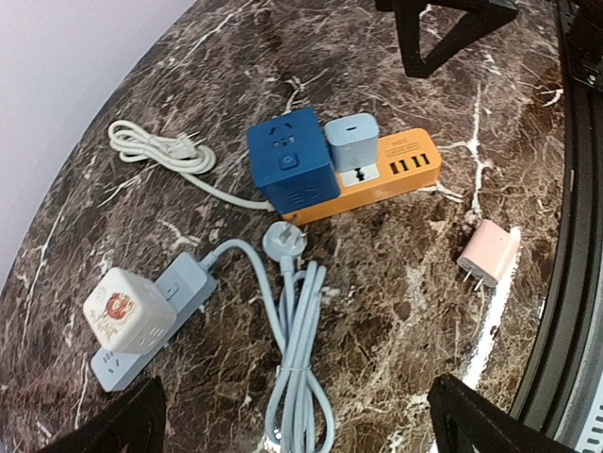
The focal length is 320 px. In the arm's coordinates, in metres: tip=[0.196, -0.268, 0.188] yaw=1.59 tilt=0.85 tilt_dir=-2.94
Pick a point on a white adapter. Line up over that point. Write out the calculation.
White adapter: at (128, 315)
Where the gripper would land: (345, 373)
Gap right in the picture ≈ -0.158 m
Gap up in the picture ≈ 0.041 m
Picture right, in the arm's axes = (cos(yaw), sin(yaw)) = (cos(1.59), sin(1.59)) = (-0.019, 1.000)
Picture up, in the arm's axes = (-sin(yaw), cos(yaw)) = (-1.000, -0.019)
Move = gap right * picture right + gap up * picture up = -0.158 * (-0.019, 1.000) + 0.041 * (-1.000, -0.019) = (-0.038, -0.159) m
New position = tip + move = (0.196, -0.268) + (-0.038, -0.159) = (0.158, -0.427) m
Length of the move = sqrt((-0.038)^2 + (-0.159)^2) = 0.163 m
Lined up before moving (within 0.02 m)? 0.163 >= 0.02, so no
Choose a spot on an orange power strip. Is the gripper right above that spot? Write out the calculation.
Orange power strip: at (409, 159)
Where the gripper would land: (345, 373)
Gap right in the picture ≈ 0.074 m
Gap up in the picture ≈ 0.178 m
Picture right, in the arm's axes = (cos(yaw), sin(yaw)) = (cos(1.59), sin(1.59)) = (-0.019, 1.000)
Picture up, in the arm's axes = (-sin(yaw), cos(yaw)) = (-1.000, -0.019)
Move = gap right * picture right + gap up * picture up = 0.074 * (-0.019, 1.000) + 0.178 * (-1.000, -0.019) = (-0.179, 0.071) m
New position = tip + move = (0.196, -0.268) + (-0.179, 0.071) = (0.017, -0.197) m
Length of the move = sqrt((-0.179)^2 + 0.071^2) = 0.193 m
Lined up (within 0.02 m)? 0.193 >= 0.02, so no
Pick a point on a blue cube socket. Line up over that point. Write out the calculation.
Blue cube socket: at (292, 164)
Where the gripper would land: (345, 373)
Gap right in the picture ≈ -0.020 m
Gap up in the picture ≈ 0.146 m
Picture right, in the arm's axes = (cos(yaw), sin(yaw)) = (cos(1.59), sin(1.59)) = (-0.019, 1.000)
Picture up, in the arm's axes = (-sin(yaw), cos(yaw)) = (-1.000, -0.019)
Move = gap right * picture right + gap up * picture up = -0.020 * (-0.019, 1.000) + 0.146 * (-1.000, -0.019) = (-0.146, -0.023) m
New position = tip + move = (0.196, -0.268) + (-0.146, -0.023) = (0.050, -0.291) m
Length of the move = sqrt((-0.146)^2 + (-0.023)^2) = 0.148 m
Lined up before moving (within 0.02 m)? 0.148 >= 0.02, so no
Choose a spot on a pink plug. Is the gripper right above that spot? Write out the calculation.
Pink plug: at (486, 257)
Where the gripper would land: (345, 373)
Gap right in the picture ≈ 0.127 m
Gap up in the picture ≈ 0.081 m
Picture right, in the arm's axes = (cos(yaw), sin(yaw)) = (cos(1.59), sin(1.59)) = (-0.019, 1.000)
Picture up, in the arm's axes = (-sin(yaw), cos(yaw)) = (-1.000, -0.019)
Move = gap right * picture right + gap up * picture up = 0.127 * (-0.019, 1.000) + 0.081 * (-1.000, -0.019) = (-0.083, 0.125) m
New position = tip + move = (0.196, -0.268) + (-0.083, 0.125) = (0.113, -0.143) m
Length of the move = sqrt((-0.083)^2 + 0.125^2) = 0.150 m
Lined up (within 0.02 m)? 0.150 >= 0.02, so no
